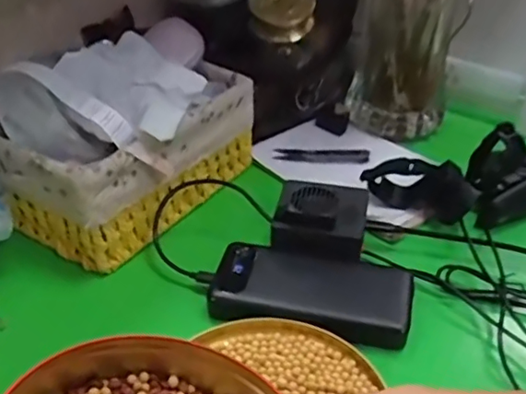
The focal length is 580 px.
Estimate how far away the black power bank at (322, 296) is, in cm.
46.2
